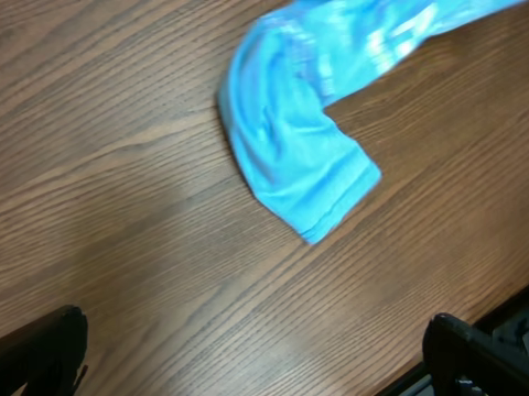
In a straight line, how far is the blue cloth at pixel (324, 44) from the fingertips? Approx. 32.1 centimeters
